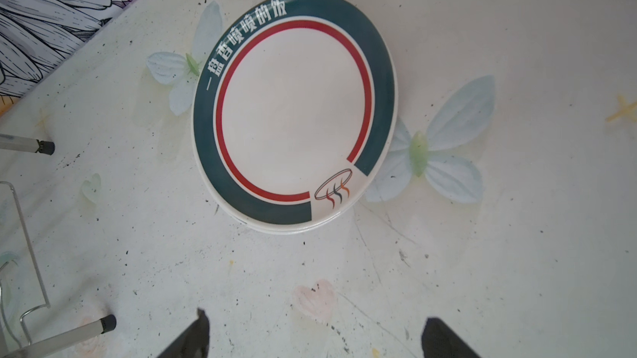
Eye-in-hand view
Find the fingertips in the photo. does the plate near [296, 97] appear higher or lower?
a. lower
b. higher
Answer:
b. higher
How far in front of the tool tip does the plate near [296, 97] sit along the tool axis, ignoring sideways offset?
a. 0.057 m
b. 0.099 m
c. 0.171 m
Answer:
c. 0.171 m
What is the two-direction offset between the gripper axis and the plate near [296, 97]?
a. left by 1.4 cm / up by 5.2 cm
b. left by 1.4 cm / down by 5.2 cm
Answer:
a. left by 1.4 cm / up by 5.2 cm
